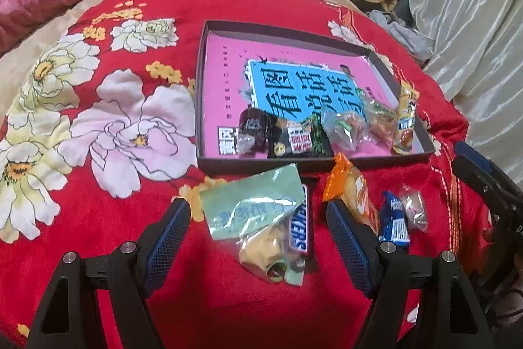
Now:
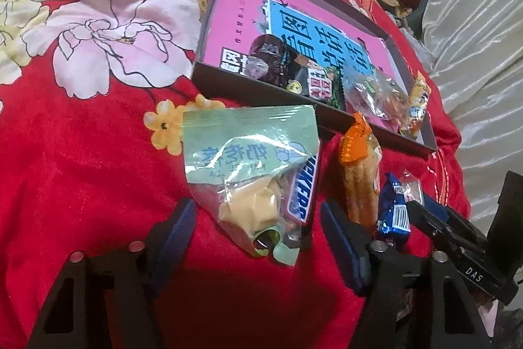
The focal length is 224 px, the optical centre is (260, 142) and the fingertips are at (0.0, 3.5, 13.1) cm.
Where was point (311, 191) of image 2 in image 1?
[306, 228]
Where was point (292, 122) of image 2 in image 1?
[280, 180]
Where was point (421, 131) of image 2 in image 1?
[416, 136]
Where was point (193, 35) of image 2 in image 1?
[192, 122]
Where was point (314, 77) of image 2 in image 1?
[294, 135]
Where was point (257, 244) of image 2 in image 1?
[271, 274]
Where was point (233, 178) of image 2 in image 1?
[245, 231]
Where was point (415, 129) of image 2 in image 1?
[407, 140]
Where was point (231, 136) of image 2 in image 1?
[238, 201]
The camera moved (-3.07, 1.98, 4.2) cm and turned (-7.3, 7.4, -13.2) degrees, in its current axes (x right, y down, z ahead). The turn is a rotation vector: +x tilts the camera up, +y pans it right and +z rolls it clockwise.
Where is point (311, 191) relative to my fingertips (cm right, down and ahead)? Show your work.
In image 1: (306, 228)
Lens distortion: small
Corrected for the turn = (306, 228) rotated by (7.3, -7.4, 13.2) degrees = (259, 200)
Shift in x = 259 − 311 = -52 px
Pixels from centre = 259 − 260 = -1 px
Depth = (focal length × move right − pixels from centre × move ahead) ÷ shift = (224 × (-3.07) − (-1) × 4.2) ÷ (-52) = (-687.68 − (-4.2)) ÷ (-52) = -683.48 ÷ (-52) = 13.1 cm
Right of the camera = (x − centre x) × depth ÷ focal length = (311 − 260) × 13.1 ÷ 224 = 3.0 cm
Down from the camera = (y − centre y) × depth ÷ focal length = (191 − 142) × 13.1 ÷ 224 = 2.9 cm
Offset = (right, down, depth) − fingertips = (3.0, 2.9, 13.1) − (0.0, 3.5, 13.1) = (3.0, -0.6, 0.0) cm
Between the fingers? maybe
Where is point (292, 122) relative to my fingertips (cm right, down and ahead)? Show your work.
In image 1: (280, 180)
Lens distortion: small
Corrected for the turn = (280, 180) rotated by (7.3, -7.4, 13.2) degrees = (245, 151)
Shift in x = 245 − 292 = -47 px
Pixels from centre = 245 − 260 = -15 px
Depth = (focal length × move right − pixels from centre × move ahead) ÷ shift = (224 × (-3.07) − (-15) × 4.2) ÷ (-47) = (-687.68 − (-63)) ÷ (-47) = -624.68 ÷ (-47) = 13.3 cm
Right of the camera = (x − centre x) × depth ÷ focal length = (292 − 260) × 13.3 ÷ 224 = 1.9 cm
Down from the camera = (y − centre y) × depth ÷ focal length = (122 − 142) × 13.3 ÷ 224 = -1.2 cm
Offset = (right, down, depth) − fingertips = (1.9, -1.2, 13.3) − (0.0, 3.5, 13.1) = (1.9, -4.7, 0.2) cm
Between the fingers? no
